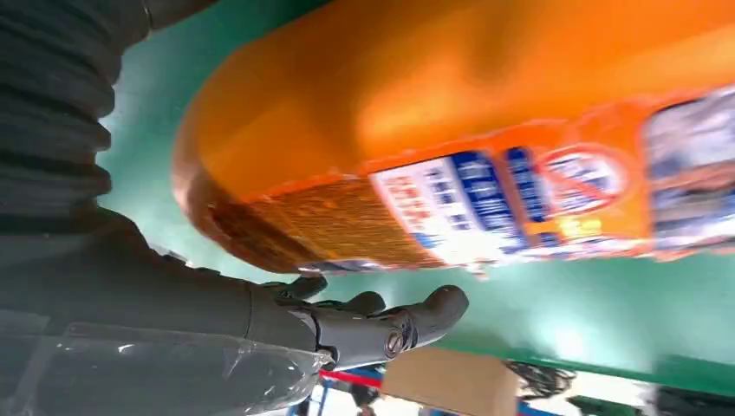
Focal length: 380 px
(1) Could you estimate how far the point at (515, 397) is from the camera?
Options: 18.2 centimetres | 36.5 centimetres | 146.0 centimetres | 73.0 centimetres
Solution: 73.0 centimetres
